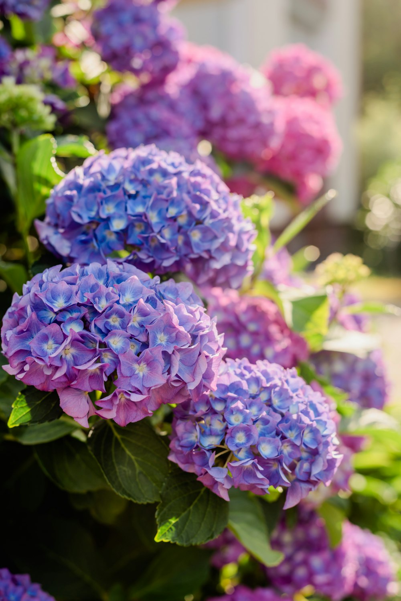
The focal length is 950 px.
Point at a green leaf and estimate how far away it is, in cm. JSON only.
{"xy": [35, 178], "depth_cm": 74.4}
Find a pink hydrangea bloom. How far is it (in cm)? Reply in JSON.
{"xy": [304, 147], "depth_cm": 125.0}
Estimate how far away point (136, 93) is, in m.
1.078
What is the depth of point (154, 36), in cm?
103.3
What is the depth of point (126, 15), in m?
1.021
